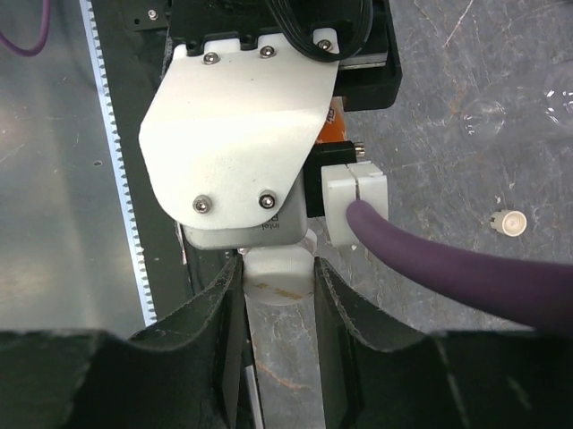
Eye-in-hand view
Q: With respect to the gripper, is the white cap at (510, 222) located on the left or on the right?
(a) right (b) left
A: a
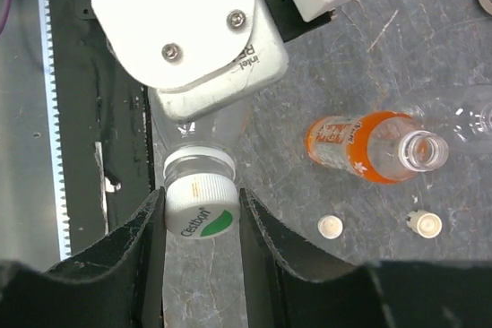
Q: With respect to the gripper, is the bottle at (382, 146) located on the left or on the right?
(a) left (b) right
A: b
